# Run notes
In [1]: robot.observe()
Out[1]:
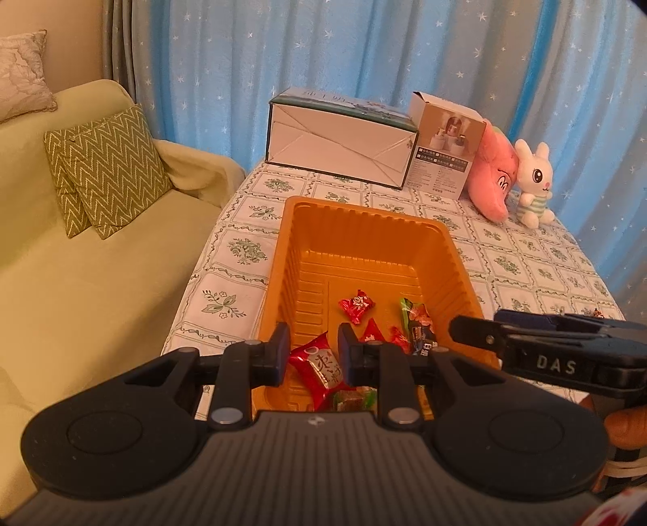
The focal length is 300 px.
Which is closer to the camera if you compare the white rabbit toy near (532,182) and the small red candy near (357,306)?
the small red candy
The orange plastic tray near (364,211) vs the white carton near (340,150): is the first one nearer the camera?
yes
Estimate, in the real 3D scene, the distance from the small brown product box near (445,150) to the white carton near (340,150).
0.207m
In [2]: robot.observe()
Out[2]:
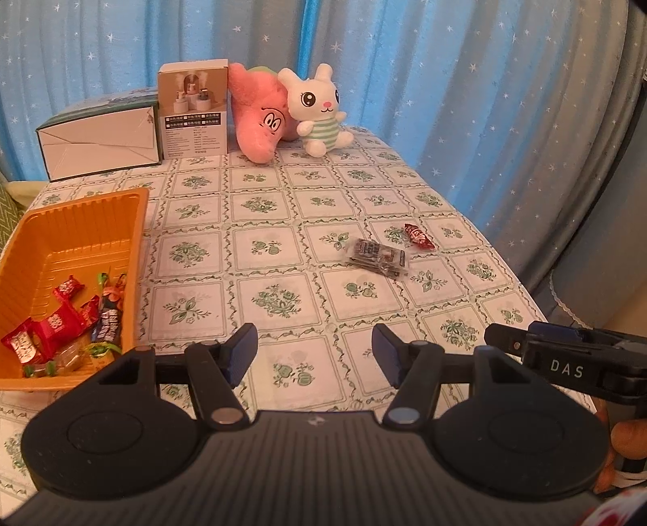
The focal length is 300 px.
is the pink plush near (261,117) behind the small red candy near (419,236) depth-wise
yes
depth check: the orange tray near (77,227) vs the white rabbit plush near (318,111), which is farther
the white rabbit plush
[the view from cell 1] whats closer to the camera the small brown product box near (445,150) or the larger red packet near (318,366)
the larger red packet
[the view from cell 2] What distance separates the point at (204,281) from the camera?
0.337m
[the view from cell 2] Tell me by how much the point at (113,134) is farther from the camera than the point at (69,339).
0.210m
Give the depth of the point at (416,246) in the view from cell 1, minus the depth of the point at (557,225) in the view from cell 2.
-0.561m
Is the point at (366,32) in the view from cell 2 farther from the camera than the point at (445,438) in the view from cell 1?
yes
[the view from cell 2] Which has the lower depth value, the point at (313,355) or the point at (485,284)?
the point at (313,355)
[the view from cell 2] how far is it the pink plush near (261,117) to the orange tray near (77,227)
0.387m
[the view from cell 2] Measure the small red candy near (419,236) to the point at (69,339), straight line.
0.469m
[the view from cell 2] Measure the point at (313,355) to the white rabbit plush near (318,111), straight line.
0.448m
